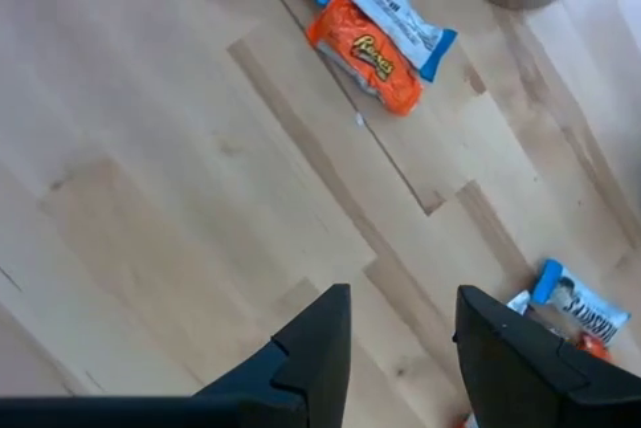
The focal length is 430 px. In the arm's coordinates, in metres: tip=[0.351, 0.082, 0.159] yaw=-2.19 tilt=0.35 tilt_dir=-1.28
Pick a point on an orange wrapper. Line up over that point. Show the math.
Orange wrapper: at (368, 57)
Going straight down, the gripper lands at: (330, 243)
Error right in the image ~ 0.020 m
Error up in the image ~ 0.111 m
Image right, in the arm's axes = (cos(yaw), sin(yaw)) = (cos(-2.19), sin(-2.19)) = (-0.580, -0.814)
Image up, in the arm's axes = (-sin(yaw), cos(yaw)) = (0.814, -0.580)
Move = error right * image right + error up * image up = 0.020 * (-0.580, -0.814) + 0.111 * (0.814, -0.580) = (0.079, -0.081) m
Target = tip + move = (0.351, 0.082) + (0.079, -0.081) = (0.430, 0.001) m
Length of the move = sqrt(0.079**2 + (-0.081)**2) = 0.113 m
Already lined up (within 0.02 m)? 0.113 >= 0.02, so no
